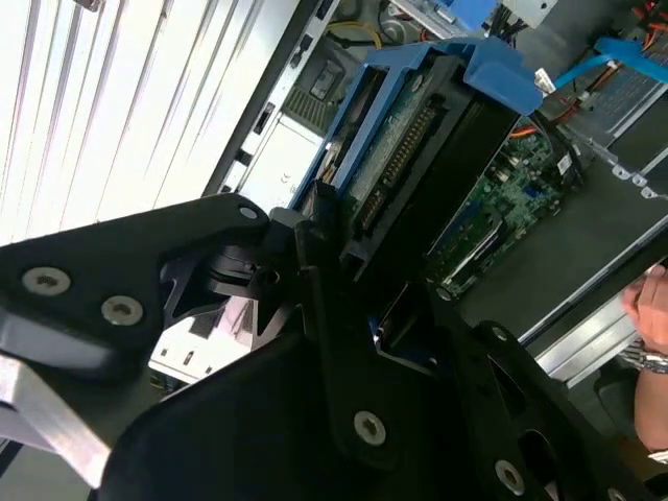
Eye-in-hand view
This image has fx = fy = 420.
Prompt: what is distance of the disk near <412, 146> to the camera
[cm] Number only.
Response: 11.2

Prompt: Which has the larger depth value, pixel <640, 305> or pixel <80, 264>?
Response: pixel <640, 305>

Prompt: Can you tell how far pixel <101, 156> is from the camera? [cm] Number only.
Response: 51.1

